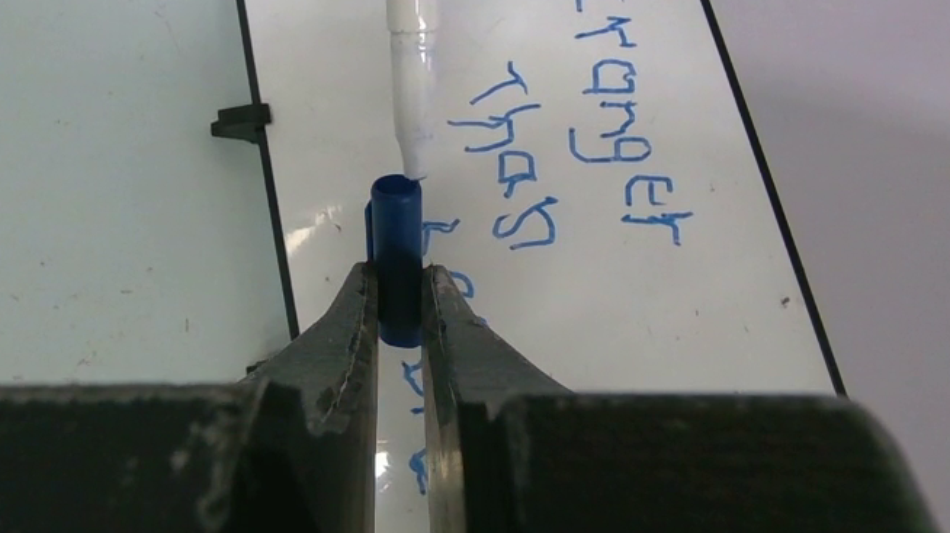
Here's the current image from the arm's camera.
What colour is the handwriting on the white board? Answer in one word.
Blue
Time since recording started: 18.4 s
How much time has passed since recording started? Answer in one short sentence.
18.4 seconds have passed since recording started.
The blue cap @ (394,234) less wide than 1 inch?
Yep.
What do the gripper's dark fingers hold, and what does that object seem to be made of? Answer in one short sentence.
They hold a small cylinder that seems to be made of plastic.
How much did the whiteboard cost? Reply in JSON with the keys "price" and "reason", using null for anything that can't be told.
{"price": null, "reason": "The photo doesn't show what the whiteboard cost."}
